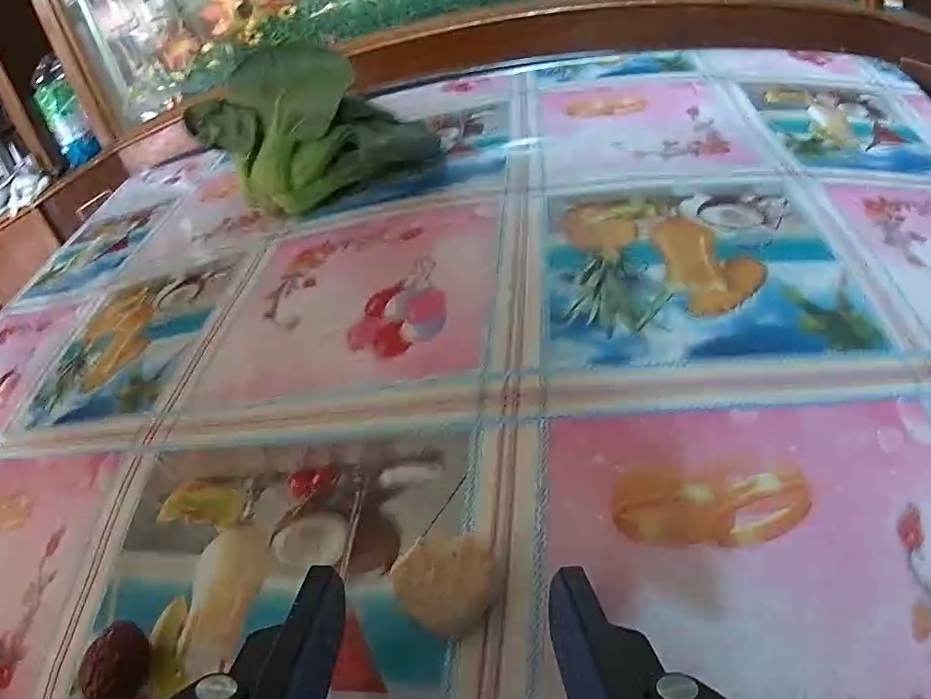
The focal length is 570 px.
If this image were projected onto a thin screen and watched from behind the screen, would the tan round fruit seen at (449,582) appear to the right or left of the dark red date?
1. left
2. right

1

If the tan round fruit seen at (449,582) and the dark red date were packed in a box in reverse order from how the photo shows them, which side would the dark red date be on, right or left?
1. left
2. right

2

